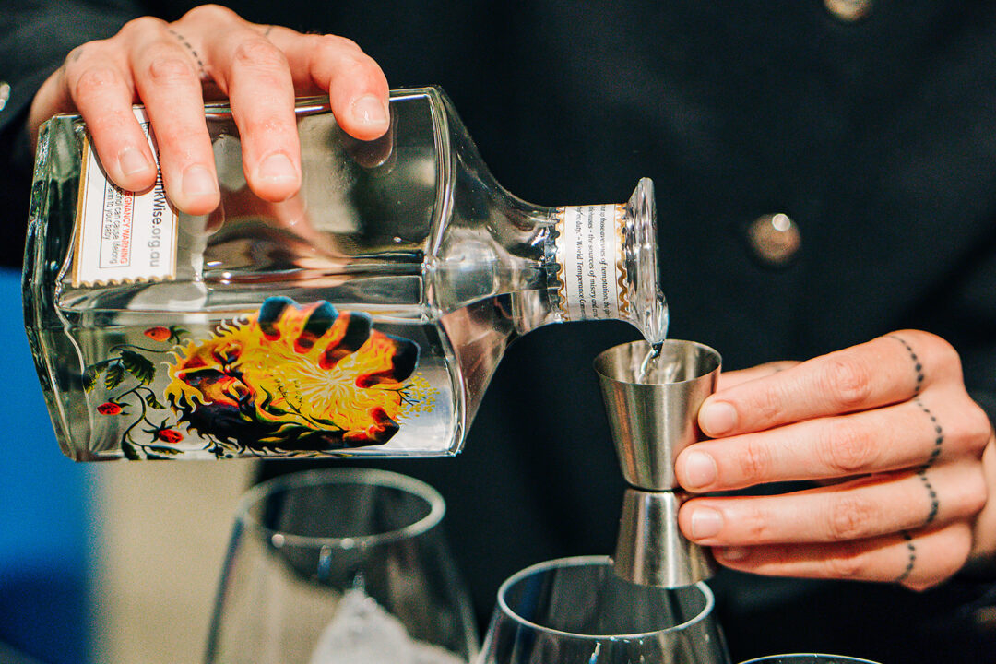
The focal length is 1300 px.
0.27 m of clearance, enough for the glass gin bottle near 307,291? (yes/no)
Yes
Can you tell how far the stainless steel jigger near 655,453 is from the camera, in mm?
410 mm
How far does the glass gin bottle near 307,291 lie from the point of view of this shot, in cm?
41.5 cm
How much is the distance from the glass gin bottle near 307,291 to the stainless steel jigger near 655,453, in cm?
12.2 cm
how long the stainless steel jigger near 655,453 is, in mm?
77 mm
